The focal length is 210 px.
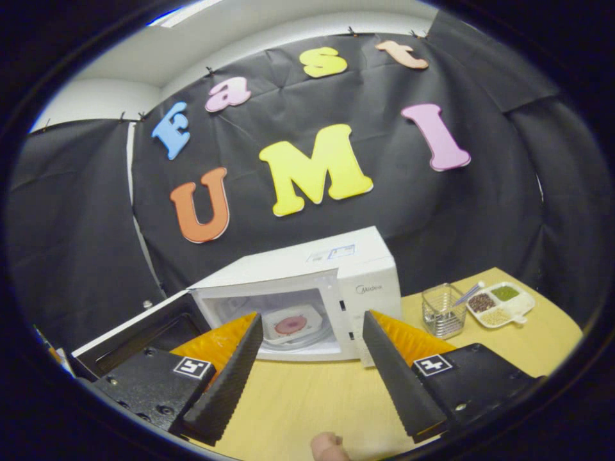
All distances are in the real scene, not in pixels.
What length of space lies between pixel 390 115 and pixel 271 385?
35.78 inches

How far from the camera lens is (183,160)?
723mm

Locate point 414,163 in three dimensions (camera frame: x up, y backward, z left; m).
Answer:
(0.238, -0.550, -0.335)

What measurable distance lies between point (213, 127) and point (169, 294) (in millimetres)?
907

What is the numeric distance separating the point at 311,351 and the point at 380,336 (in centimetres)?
32.9

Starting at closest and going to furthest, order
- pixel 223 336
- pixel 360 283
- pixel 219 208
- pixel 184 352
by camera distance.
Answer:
1. pixel 184 352
2. pixel 223 336
3. pixel 360 283
4. pixel 219 208

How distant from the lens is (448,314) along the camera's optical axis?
301mm

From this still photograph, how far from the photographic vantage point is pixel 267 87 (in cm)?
62.3

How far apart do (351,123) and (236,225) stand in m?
0.57

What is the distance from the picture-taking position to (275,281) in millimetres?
321

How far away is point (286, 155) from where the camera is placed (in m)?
0.65

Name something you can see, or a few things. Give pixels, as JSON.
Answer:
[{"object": "open microwave", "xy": [302, 292]}, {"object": "food", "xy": [291, 324]}]

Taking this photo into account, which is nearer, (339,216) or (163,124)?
(339,216)

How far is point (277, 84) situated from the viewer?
615mm

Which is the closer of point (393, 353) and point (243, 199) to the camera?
point (393, 353)

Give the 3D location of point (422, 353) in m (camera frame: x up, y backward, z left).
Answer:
(-0.075, -0.079, -0.063)

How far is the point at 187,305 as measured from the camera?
337mm

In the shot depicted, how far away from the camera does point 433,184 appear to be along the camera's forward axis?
1.786 feet
